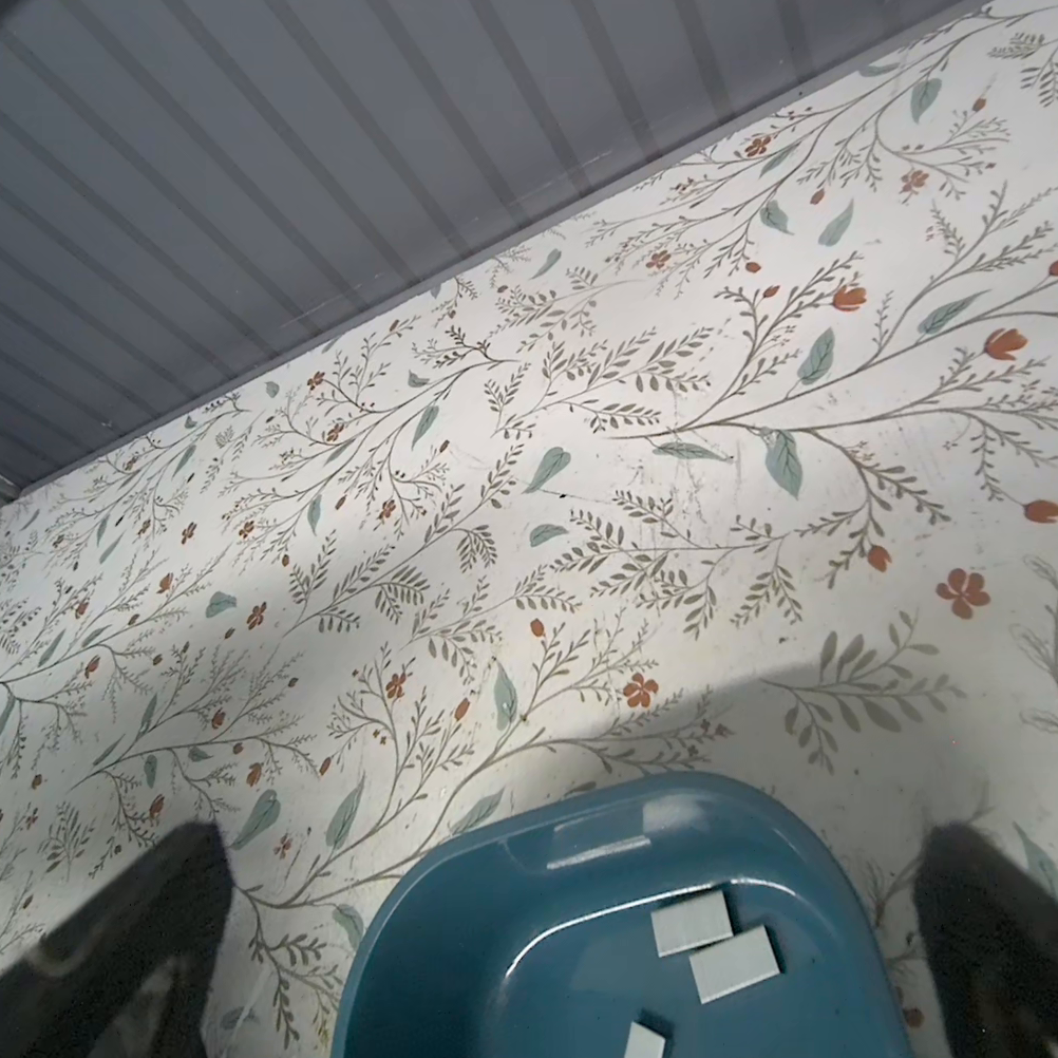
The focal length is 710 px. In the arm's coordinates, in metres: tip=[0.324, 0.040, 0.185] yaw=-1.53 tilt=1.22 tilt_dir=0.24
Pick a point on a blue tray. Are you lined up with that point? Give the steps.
Blue tray: at (502, 982)
Spot straight below the gripper: (840, 989)
Offset right in the picture ≈ -0.118 m
Offset up in the picture ≈ 0.008 m
Picture right, in the arm's axes = (cos(yaw), sin(yaw)) = (cos(-1.53), sin(-1.53)) = (0.041, -0.999)
Picture up, in the arm's axes = (-sin(yaw), cos(yaw)) = (0.999, 0.041)
Move = offset right × picture right + offset up × picture up = -0.118 × (0.041, -0.999) + 0.008 × (0.999, 0.041) = (0.003, 0.118) m
Goal = tip + move = (0.324, 0.040) + (0.003, 0.118) = (0.327, 0.158) m
Length of the move = √(0.003² + 0.118²) = 0.118 m
Lined up (within 0.02 m)? 0.118 ≥ 0.02, so no
